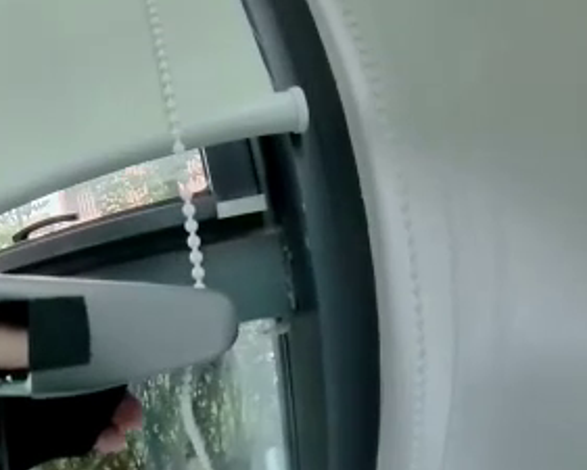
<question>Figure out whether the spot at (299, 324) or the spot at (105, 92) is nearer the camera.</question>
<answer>The spot at (105, 92).</answer>
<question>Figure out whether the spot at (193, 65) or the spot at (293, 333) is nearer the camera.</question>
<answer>The spot at (193, 65).</answer>
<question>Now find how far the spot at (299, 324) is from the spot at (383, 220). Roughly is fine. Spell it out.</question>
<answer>Nine centimetres.</answer>
